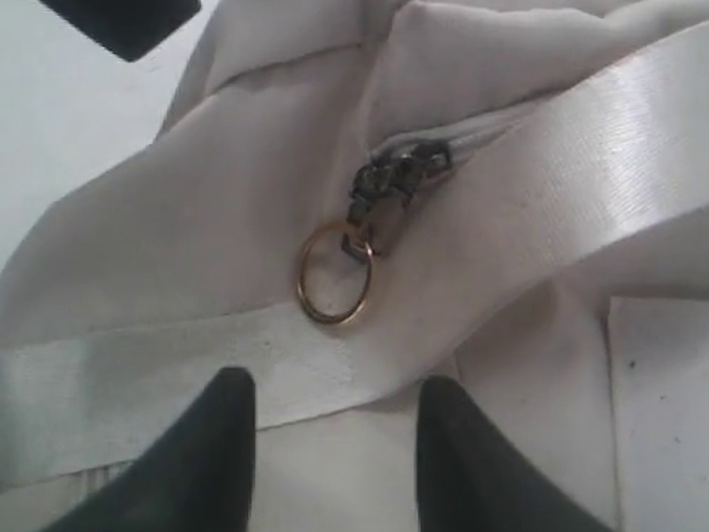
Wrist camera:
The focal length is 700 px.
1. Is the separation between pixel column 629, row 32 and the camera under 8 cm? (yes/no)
no
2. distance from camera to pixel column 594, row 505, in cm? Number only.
17.9
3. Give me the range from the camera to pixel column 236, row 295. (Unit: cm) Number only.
19.7
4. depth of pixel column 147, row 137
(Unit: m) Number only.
0.331
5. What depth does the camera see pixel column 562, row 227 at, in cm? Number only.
15.7
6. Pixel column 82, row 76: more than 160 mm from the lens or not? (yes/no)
yes
